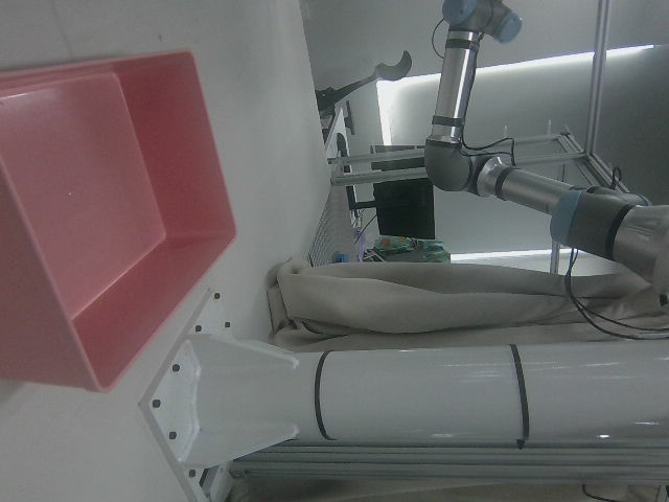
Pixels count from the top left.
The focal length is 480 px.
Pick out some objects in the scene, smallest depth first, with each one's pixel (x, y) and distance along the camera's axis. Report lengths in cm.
1. pink plastic bin: [114, 203]; 56.0 cm
2. white cylindrical post: [244, 397]; 66.8 cm
3. aluminum frame: [566, 463]; 69.5 cm
4. beige fabric sheet: [337, 306]; 100.6 cm
5. aluminum frame: [600, 174]; 151.6 cm

